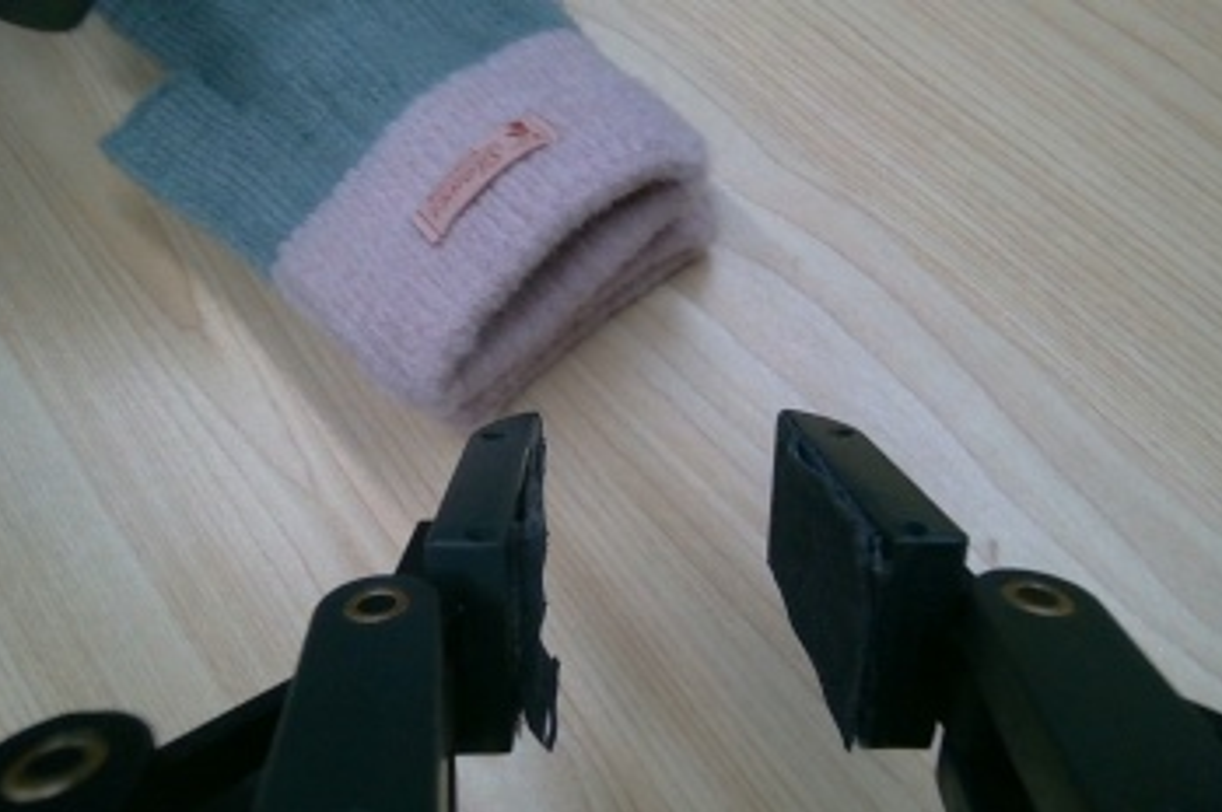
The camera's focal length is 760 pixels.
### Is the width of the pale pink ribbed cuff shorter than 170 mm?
yes

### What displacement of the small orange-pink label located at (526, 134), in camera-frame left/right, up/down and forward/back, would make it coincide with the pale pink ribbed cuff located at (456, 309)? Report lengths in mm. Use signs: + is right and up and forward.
-13, -34, -4

